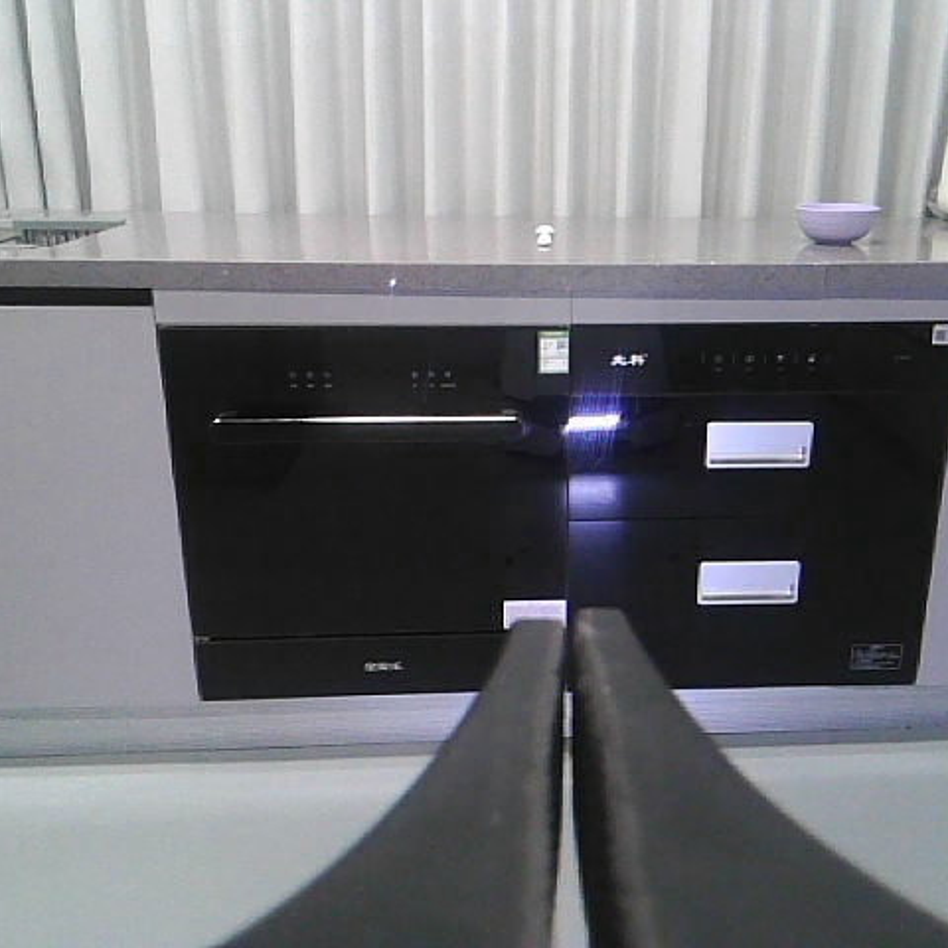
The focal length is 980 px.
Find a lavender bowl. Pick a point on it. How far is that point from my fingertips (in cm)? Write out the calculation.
Where the fingertips would meet: at (560, 679), depth ≈ 12.0 cm
Lavender bowl: at (828, 222), depth ≈ 154.2 cm
Forward = object depth − fingertip depth = 154.2 − 12.0 = 142.2 cm
Right of the fingertips ≈ 42.4 cm
Down from the fingertips ≈ -36.5 cm
Total distance = √(forward² + right² + down²) = √(142.2² + 42.4² + (-36.5)²) = 152.8 cm
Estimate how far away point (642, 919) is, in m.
0.061
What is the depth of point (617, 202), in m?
2.006
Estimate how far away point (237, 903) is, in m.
1.341
